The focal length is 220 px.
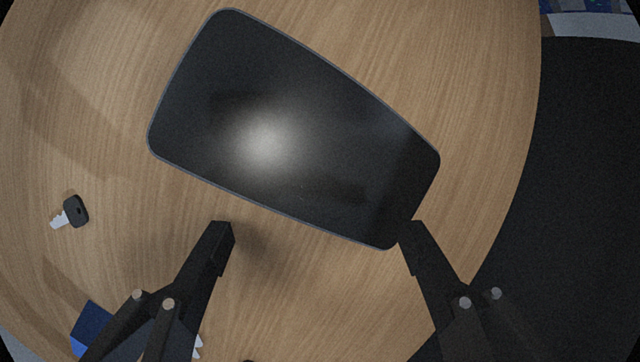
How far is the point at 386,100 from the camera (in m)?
0.113

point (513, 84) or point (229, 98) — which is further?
point (513, 84)

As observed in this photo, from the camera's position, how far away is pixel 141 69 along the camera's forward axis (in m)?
0.070

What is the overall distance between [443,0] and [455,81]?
0.065 metres

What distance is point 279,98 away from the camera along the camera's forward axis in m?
0.089

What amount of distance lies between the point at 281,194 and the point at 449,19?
0.551ft

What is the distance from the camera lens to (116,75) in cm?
6.5

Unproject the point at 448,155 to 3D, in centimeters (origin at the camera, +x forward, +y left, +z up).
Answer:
(14.1, -9.4, 1.8)

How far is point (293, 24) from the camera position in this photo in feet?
0.285

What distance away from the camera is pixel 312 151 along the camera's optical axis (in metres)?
0.100

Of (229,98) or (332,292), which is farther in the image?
(332,292)

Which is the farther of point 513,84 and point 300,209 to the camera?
point 513,84

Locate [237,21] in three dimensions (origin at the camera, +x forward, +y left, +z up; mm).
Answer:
(72, 35, 68)

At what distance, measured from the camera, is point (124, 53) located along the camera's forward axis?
63 millimetres

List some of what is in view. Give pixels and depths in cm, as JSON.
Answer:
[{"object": "phone", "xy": [290, 133], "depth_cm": 9.4}, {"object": "key", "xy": [76, 212], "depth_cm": 6.8}]

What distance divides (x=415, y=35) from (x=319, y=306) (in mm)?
194

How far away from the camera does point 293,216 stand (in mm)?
106

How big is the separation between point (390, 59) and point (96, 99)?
15.9cm
